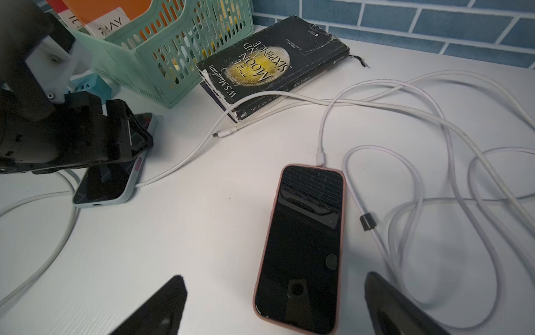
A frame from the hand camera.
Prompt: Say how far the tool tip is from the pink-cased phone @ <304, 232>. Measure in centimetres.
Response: 10.3 cm

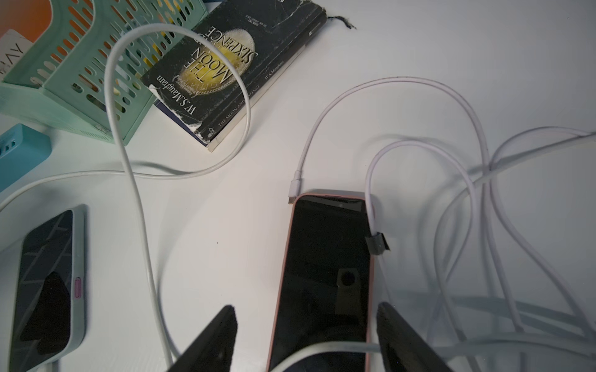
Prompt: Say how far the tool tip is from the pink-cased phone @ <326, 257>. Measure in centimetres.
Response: 8.5 cm

